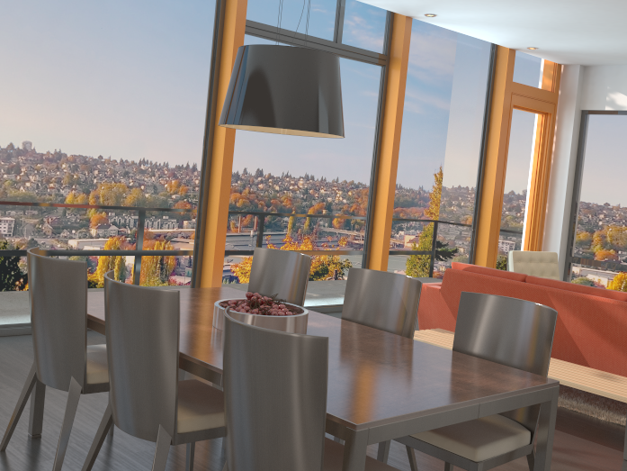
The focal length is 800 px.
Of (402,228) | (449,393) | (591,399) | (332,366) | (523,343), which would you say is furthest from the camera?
(402,228)

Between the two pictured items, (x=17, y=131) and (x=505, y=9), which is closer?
(x=17, y=131)

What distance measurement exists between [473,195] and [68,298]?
7.17 metres

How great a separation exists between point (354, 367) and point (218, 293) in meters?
1.57

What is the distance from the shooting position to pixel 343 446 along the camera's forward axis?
288 cm

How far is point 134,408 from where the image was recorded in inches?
118

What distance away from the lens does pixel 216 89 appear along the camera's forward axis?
6952mm

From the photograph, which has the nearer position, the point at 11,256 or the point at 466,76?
the point at 11,256

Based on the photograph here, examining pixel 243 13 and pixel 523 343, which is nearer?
pixel 523 343

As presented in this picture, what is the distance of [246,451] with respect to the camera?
248 centimetres

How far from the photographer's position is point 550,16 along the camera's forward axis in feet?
25.3

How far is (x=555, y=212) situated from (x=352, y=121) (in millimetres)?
3817

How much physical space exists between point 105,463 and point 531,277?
327cm

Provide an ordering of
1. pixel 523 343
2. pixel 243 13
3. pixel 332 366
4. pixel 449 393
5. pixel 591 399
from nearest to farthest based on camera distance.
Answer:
pixel 449 393, pixel 332 366, pixel 523 343, pixel 591 399, pixel 243 13

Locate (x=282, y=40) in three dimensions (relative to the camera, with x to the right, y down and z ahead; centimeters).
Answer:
(-29, -183, 741)

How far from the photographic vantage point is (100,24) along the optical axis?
615 centimetres

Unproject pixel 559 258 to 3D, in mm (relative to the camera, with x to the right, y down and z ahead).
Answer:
(3254, 293, 10634)

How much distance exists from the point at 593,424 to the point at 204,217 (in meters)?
3.59

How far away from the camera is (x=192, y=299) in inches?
165

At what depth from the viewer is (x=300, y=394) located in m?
2.35

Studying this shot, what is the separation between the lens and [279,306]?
360 cm

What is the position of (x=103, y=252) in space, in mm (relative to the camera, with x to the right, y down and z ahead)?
(-1698, 138, 6434)

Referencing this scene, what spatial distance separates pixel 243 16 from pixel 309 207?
2.04 meters
